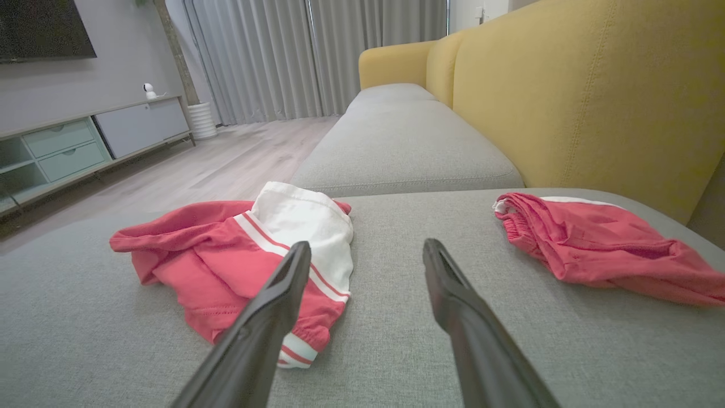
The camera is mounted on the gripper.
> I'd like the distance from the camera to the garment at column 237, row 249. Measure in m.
It's roughly 0.265 m from the lens.
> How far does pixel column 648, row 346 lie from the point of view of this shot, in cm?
The depth is 18.9 cm.
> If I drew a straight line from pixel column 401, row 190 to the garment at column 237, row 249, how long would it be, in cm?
Best guess: 41.2 cm.
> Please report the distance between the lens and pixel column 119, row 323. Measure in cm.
Its depth is about 25.5 cm.
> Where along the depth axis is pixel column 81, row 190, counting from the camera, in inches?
Roughly 76.7 in.
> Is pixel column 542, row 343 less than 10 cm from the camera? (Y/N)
N
